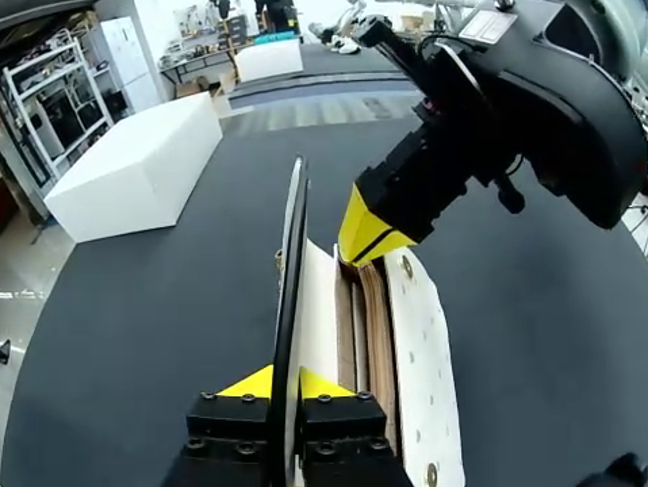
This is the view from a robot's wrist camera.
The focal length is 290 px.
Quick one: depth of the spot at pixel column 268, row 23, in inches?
Depth: 139.2 inches.
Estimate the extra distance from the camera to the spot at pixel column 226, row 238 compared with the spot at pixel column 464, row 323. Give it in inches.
5.2 inches more distance.
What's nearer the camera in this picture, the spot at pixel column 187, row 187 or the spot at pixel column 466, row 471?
It's the spot at pixel column 466, row 471.
